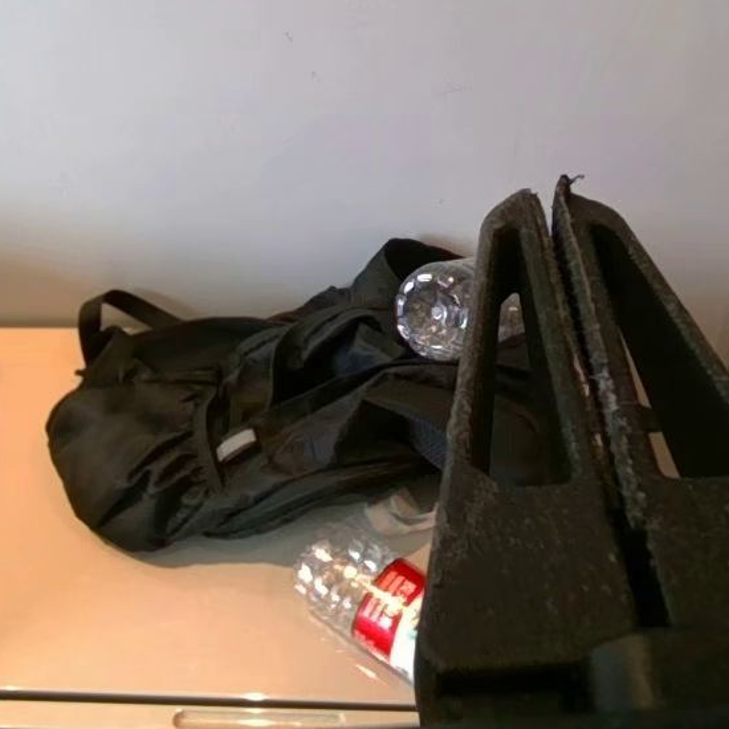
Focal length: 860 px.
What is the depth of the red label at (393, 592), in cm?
62.0
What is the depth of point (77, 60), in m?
0.684
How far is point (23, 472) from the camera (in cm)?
79.0
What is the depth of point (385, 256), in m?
0.780
